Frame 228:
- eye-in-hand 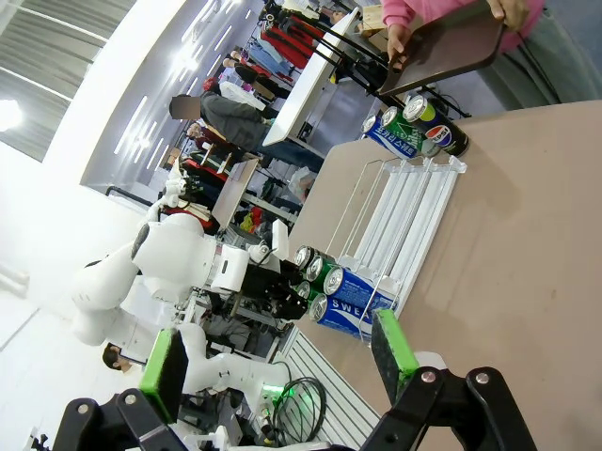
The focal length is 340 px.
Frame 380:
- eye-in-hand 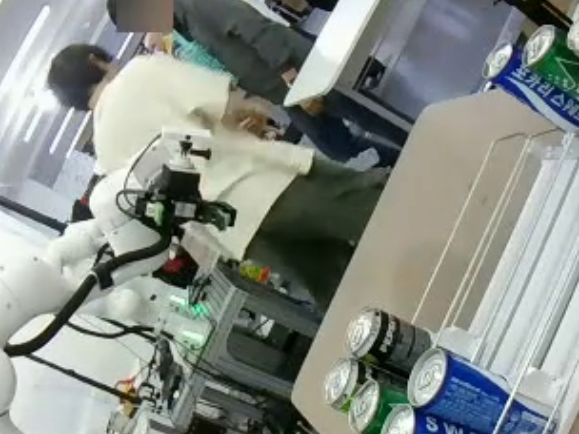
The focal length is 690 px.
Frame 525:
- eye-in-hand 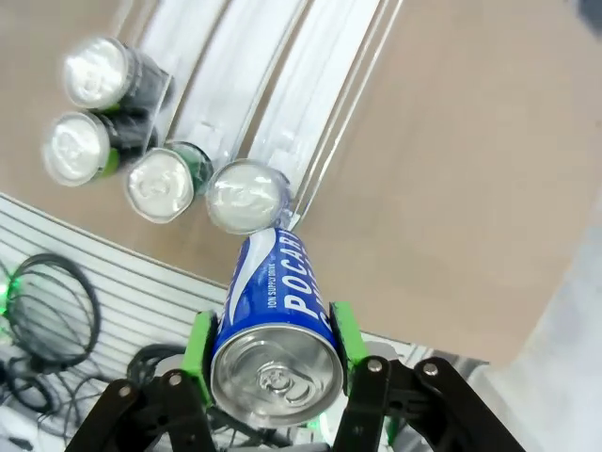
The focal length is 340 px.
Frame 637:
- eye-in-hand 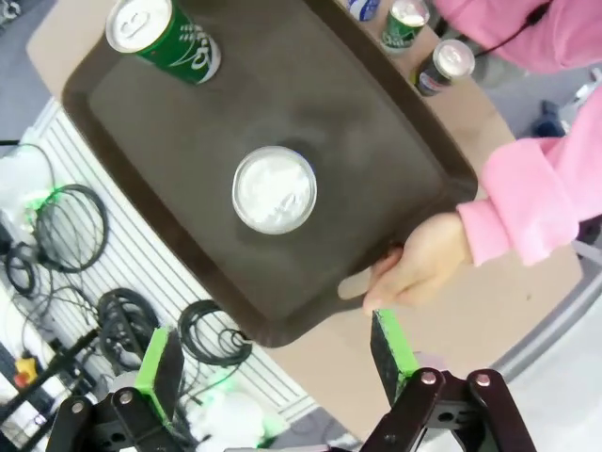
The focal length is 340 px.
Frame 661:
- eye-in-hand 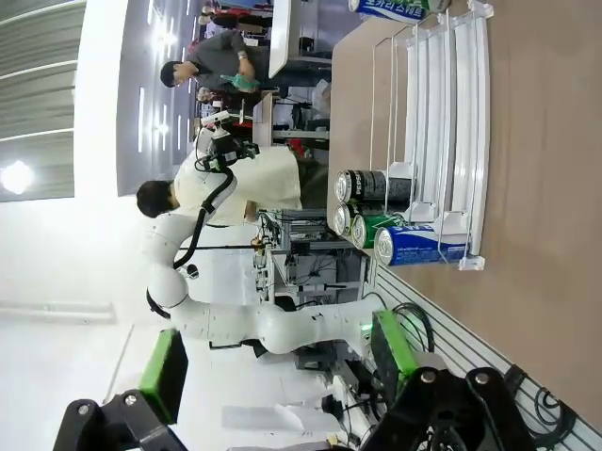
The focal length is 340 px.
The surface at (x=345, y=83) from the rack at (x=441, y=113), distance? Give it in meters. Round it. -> Around 0.5 m.
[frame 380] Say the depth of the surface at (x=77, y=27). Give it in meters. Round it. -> Roughly 5.5 m.
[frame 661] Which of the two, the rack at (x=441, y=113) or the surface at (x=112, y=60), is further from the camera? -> That would be the surface at (x=112, y=60).
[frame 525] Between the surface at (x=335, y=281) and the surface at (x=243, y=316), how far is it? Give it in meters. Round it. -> roughly 0.3 m
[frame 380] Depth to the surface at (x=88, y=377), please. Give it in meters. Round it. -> Roughly 3.5 m.
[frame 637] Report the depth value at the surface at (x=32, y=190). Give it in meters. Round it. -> Somewhere near 0.7 m.
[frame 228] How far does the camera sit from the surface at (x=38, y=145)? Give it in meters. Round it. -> Roughly 3.6 m from the viewpoint.
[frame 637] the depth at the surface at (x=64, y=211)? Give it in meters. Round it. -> Somewhere near 0.7 m.
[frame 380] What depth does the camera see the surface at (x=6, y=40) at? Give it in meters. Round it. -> The surface at (x=6, y=40) sits about 4.7 m away.
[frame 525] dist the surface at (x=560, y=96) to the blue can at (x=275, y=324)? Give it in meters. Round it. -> Just about 0.5 m.
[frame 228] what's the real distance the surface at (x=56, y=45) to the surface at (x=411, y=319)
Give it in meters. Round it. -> roughly 5.6 m
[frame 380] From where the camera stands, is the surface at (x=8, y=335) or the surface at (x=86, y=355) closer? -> The surface at (x=8, y=335) is in front.
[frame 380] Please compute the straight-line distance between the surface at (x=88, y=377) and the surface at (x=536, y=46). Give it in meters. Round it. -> Close to 3.3 m.
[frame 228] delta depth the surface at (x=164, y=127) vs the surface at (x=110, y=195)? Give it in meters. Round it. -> It's 1.2 m deeper.
